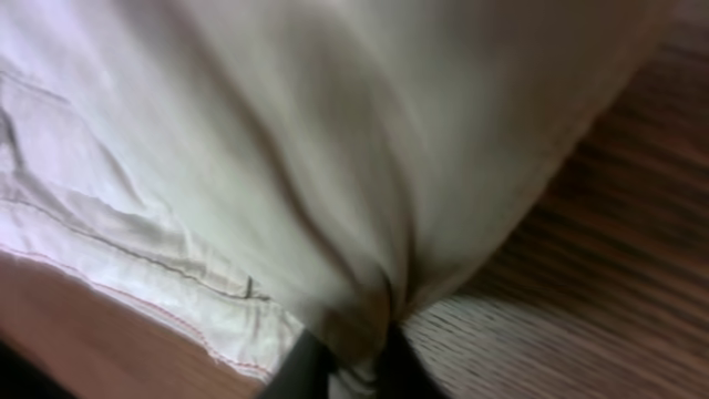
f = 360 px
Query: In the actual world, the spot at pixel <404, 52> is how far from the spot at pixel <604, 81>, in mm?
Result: My estimate is 37 mm.
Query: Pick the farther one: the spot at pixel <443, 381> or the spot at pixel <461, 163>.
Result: The spot at pixel <443, 381> lies farther out.
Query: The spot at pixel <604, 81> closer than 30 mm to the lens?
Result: No.
